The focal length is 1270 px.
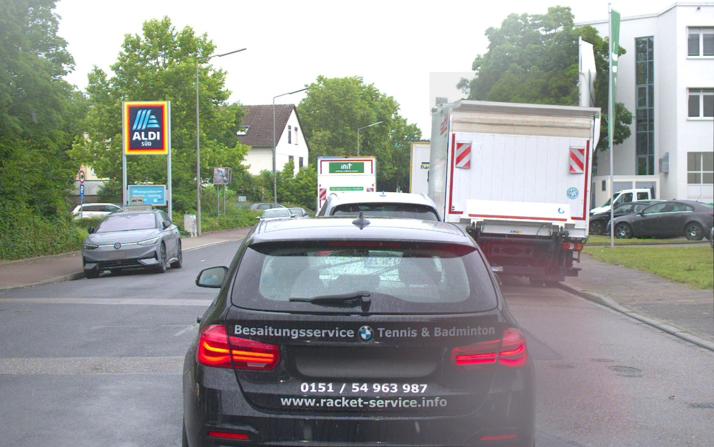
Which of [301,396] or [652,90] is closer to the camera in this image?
[301,396]

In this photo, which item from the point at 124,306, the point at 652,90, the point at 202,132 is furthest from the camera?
the point at 652,90

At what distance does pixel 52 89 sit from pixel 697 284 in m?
19.7

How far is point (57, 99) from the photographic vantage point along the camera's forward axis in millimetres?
40911

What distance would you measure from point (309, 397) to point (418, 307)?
95 centimetres

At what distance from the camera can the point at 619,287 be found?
23.8 m

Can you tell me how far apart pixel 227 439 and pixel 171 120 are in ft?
179

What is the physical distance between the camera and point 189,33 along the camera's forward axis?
232 feet

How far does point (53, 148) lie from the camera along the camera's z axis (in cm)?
3548

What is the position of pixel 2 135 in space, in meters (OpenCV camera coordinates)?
(-9.37, -2.22, 33.85)

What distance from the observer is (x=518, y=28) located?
78.4 metres

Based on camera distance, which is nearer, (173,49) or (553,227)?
(553,227)

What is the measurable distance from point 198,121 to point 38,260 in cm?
3769

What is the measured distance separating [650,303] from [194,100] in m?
53.0

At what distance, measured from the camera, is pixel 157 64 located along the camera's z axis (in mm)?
71077

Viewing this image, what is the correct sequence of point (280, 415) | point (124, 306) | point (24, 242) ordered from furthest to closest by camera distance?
point (24, 242) > point (124, 306) > point (280, 415)

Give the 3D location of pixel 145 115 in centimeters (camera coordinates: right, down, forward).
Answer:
(-972, -477, 5926)

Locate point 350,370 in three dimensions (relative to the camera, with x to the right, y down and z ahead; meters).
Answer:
(-0.02, 0.67, 5.73)

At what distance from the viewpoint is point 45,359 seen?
497 inches

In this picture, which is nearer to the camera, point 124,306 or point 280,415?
point 280,415

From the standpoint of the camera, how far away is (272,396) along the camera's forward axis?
5682 mm

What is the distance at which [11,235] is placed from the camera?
1253 inches

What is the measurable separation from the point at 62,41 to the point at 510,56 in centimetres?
3993
